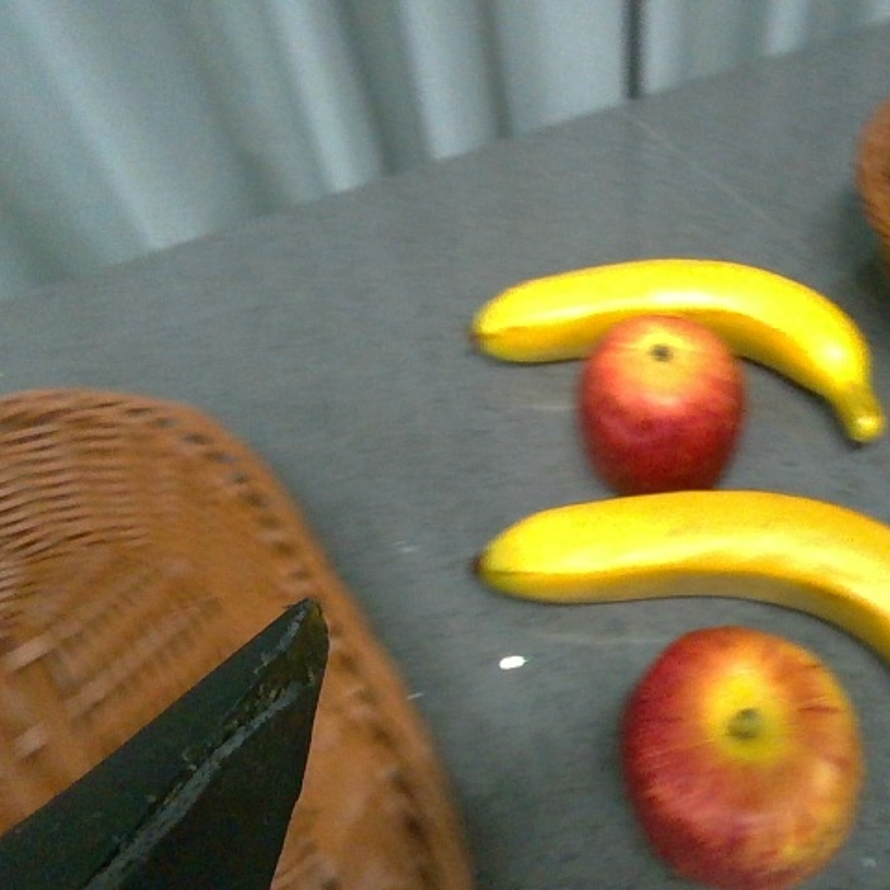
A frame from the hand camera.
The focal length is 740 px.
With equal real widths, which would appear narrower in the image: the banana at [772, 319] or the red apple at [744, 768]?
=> The banana.
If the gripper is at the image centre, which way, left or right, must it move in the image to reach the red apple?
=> Right.
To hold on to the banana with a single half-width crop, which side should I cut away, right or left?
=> Left.
